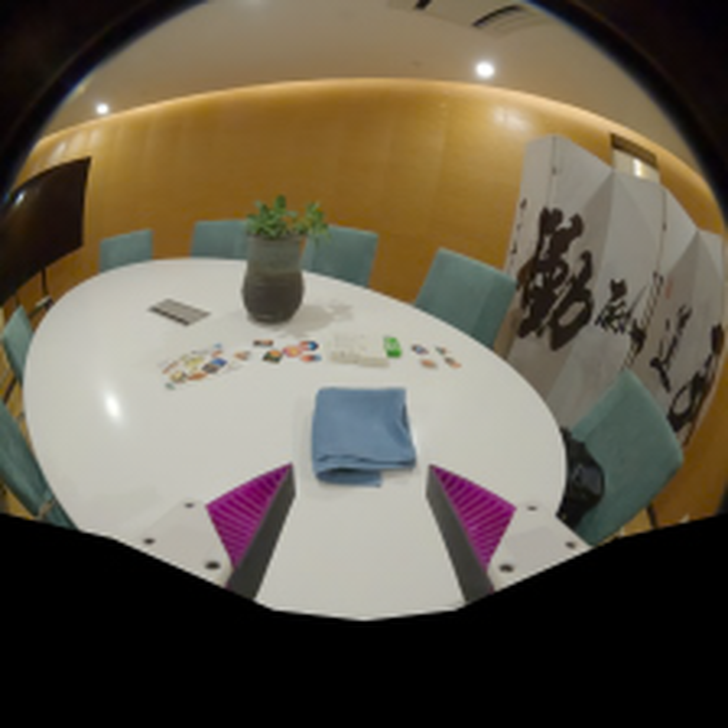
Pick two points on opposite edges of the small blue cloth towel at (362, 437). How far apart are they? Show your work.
Real size ≈ 17.5 cm
Endpoints: (313, 437), (411, 437)
Apparent size = 411 - 313 = 98 px
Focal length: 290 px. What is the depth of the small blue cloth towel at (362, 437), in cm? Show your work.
Distance from the camera = focal length * real size / apparent size = 290 * 17.5 / 98 = 51.8 cm
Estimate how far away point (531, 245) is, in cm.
122.3
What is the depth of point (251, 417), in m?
0.53
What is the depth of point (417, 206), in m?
2.48
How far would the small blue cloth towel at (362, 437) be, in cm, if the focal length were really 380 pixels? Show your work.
Distance from the camera = focal length * real size / apparent size = 380 * 17.5 / 98 = 67.9 cm
